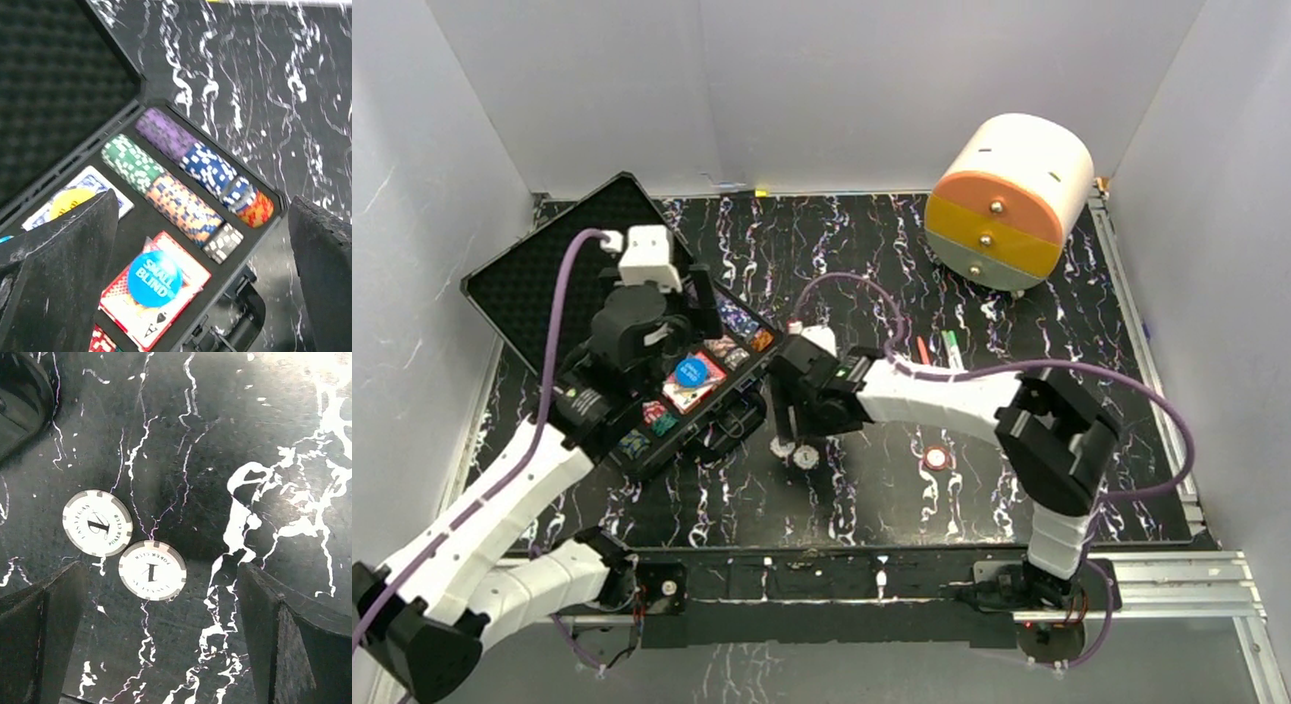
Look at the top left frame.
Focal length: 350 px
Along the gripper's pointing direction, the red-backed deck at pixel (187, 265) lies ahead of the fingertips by 2.2 in.
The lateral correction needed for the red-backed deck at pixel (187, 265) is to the left.
